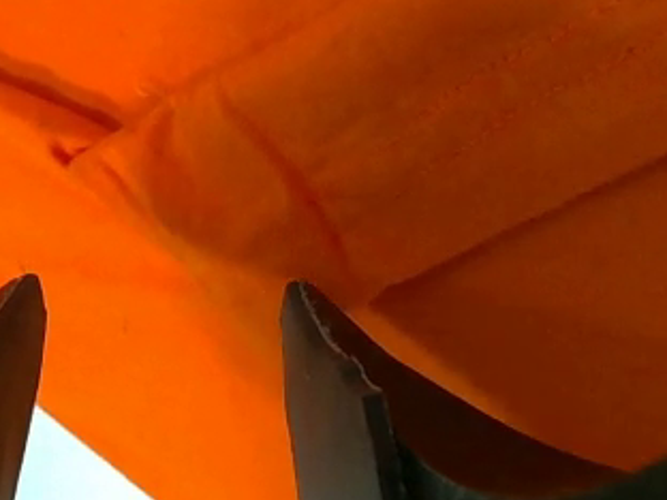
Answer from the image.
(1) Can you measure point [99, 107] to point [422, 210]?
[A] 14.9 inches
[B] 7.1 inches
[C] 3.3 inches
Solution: [C] 3.3 inches
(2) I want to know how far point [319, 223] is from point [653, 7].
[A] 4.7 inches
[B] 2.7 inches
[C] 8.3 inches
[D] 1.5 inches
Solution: [B] 2.7 inches
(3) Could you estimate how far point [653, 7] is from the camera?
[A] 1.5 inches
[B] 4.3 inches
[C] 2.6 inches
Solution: [B] 4.3 inches
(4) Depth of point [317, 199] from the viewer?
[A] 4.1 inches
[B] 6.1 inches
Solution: [B] 6.1 inches
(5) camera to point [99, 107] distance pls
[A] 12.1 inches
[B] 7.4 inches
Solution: [B] 7.4 inches
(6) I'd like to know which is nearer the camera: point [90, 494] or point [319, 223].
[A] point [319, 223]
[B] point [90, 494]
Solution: [A] point [319, 223]
